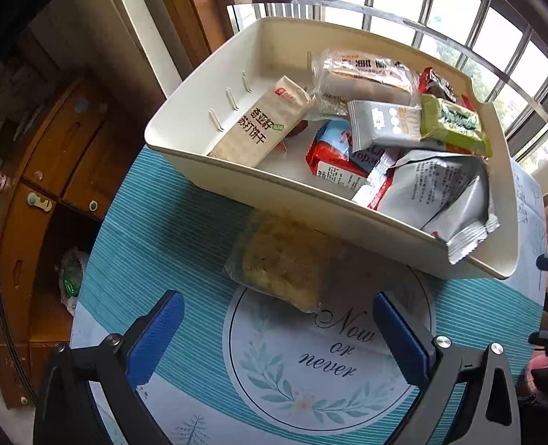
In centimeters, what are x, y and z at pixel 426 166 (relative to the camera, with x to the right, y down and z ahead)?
(9.6, -3.6, 11.6)

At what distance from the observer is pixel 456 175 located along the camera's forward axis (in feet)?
0.35

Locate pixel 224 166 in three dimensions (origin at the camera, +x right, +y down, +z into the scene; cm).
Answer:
(-3.0, -3.5, 13.5)

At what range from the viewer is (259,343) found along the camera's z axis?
0.18 m

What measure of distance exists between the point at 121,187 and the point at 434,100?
0.36 metres

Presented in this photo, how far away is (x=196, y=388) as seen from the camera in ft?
0.55

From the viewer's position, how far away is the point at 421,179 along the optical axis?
116mm

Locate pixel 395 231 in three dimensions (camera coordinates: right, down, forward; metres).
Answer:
(0.071, 0.005, 0.118)

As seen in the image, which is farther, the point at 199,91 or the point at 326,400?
the point at 199,91

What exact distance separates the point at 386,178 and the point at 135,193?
10.52 inches

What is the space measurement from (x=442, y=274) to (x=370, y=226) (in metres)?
0.10

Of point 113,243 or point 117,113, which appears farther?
point 117,113

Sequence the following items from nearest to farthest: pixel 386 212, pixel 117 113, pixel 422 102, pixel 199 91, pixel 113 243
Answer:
pixel 386 212 < pixel 422 102 < pixel 199 91 < pixel 113 243 < pixel 117 113

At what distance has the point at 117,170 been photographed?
0.60 meters

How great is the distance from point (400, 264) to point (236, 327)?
0.16 m

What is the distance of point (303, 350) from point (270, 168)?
0.18 m

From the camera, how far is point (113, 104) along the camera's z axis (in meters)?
0.48

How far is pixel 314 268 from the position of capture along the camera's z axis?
167 mm

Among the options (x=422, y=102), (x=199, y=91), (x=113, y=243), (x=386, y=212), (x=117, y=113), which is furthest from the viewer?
(x=117, y=113)

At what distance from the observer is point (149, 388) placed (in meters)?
0.17

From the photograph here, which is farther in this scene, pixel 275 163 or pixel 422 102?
pixel 275 163

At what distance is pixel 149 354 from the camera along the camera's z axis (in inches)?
2.63

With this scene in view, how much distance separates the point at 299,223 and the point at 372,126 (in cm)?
9.9
